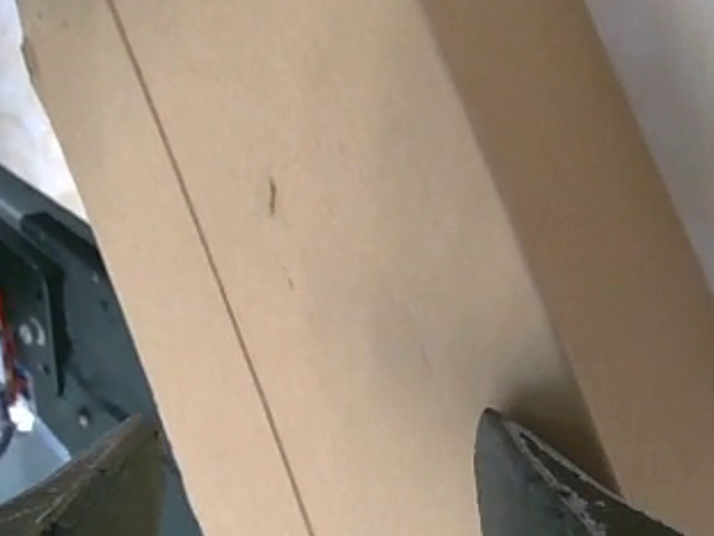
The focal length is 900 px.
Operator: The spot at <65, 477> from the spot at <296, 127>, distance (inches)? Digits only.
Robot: 3.1
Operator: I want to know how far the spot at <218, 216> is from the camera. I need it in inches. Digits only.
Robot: 7.7
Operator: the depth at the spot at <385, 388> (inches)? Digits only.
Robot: 6.5
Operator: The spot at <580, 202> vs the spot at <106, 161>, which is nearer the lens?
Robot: spot at <580, 202>
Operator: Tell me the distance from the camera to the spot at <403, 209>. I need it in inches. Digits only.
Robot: 5.9
